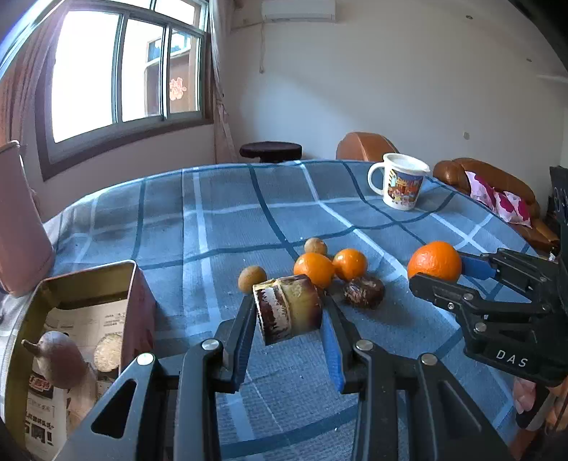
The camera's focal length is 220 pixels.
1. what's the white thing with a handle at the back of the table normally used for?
It's a mug, used for drinking hot drinks like coffee or tea.
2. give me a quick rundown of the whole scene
A table with a blue plaid cloth has some round fruit and a mug on it, with an open box holding a few items at the left. Black robotic gripper parts reach in from the bottom and the right, and the right one is by an orange fruit. Behind the table are brown chairs, a pale wall and a large window.
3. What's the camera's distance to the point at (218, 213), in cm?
32.9
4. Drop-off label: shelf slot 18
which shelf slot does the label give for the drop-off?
Slot 18
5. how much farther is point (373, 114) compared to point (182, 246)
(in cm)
180.9
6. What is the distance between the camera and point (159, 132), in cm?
135.4
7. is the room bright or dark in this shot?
Bright, daylight from the window
